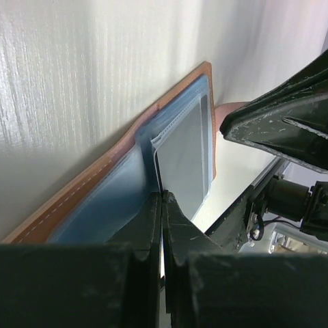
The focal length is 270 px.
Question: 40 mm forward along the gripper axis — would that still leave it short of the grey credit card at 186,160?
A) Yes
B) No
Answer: B)

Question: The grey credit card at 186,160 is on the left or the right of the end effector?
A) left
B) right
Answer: B)

